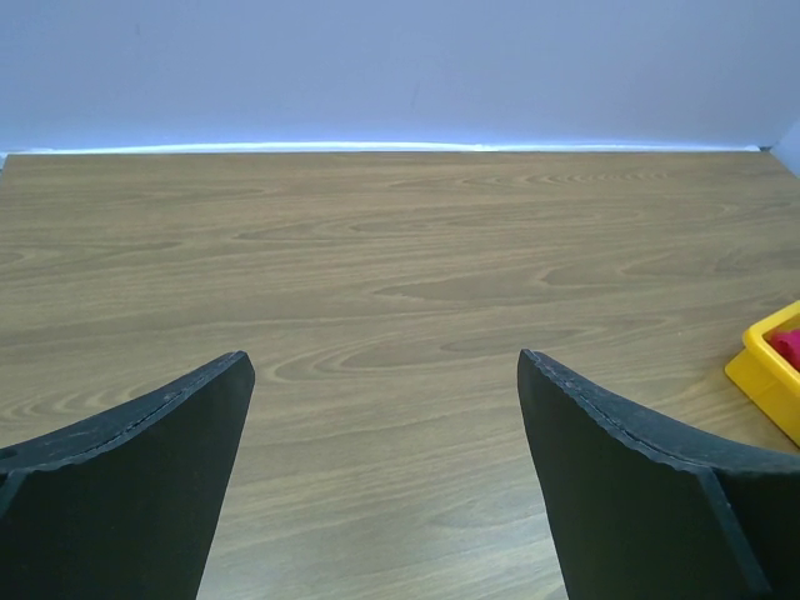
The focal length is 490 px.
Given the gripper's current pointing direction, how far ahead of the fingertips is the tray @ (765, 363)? 15.6 centimeters
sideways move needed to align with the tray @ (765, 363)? 33.7 centimeters right
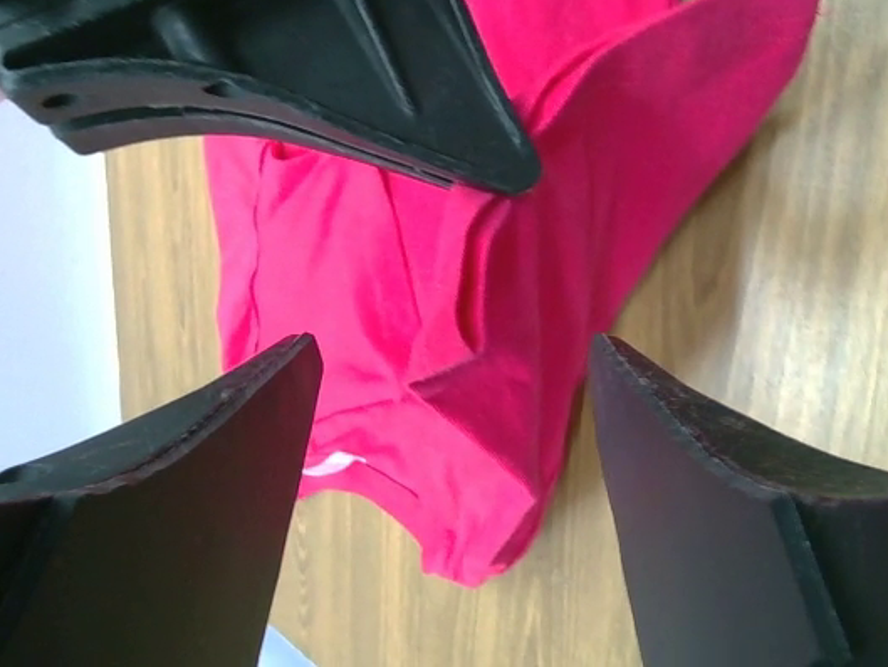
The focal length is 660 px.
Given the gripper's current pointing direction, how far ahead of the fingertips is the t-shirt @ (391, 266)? 16.1 centimeters
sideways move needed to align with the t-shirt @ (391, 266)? 4.3 centimeters left
